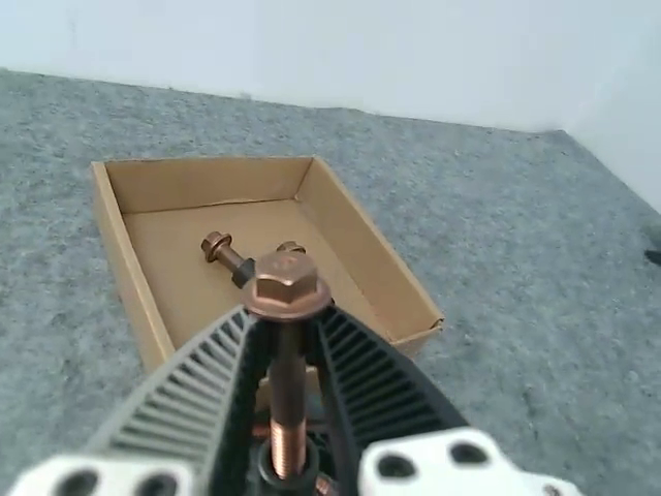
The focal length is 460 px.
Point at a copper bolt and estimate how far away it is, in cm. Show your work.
Position in the image: (217, 248)
Endpoints: (210, 233), (231, 270)
Span in the image = √((231 - 210)² + (270 - 233)²) = 43 px
Real span ≈ 2.5 cm
Depth = focal length · real span / span in the image = 460 · 2.5 / 43 = 26.7 cm
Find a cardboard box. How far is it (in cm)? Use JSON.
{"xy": [157, 207], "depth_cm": 28.5}
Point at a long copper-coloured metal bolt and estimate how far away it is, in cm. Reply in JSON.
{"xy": [287, 293], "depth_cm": 11.3}
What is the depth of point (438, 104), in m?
0.544
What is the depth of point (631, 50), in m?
0.607
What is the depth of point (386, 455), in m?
0.073
